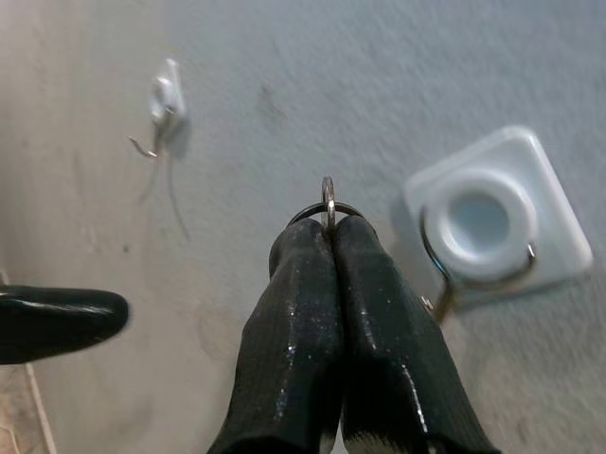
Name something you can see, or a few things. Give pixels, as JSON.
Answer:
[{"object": "key ring", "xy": [327, 200]}]

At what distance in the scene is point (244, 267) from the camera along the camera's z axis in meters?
0.21

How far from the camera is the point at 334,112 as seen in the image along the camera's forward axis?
0.15 m

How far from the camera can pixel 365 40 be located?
0.458 feet

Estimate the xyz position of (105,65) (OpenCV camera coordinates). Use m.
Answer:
(-0.182, -0.146, 0.351)

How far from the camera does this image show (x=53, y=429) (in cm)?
84.2

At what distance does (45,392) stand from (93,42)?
2.809ft

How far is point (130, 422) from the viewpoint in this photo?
411mm

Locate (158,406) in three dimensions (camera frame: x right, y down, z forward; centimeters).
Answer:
(-12.8, 16.4, 34.0)

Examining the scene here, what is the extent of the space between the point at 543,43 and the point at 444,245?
0.06 metres

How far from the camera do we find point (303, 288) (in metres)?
0.07

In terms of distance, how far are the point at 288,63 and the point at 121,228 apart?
265 mm

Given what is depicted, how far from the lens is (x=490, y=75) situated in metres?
0.11

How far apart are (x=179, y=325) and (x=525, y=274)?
249 millimetres

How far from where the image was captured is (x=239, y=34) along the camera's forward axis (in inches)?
7.71

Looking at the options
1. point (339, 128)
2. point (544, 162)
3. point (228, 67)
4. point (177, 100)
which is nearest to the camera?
point (544, 162)

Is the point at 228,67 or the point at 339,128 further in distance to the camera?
the point at 228,67

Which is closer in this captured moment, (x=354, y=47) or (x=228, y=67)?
(x=354, y=47)
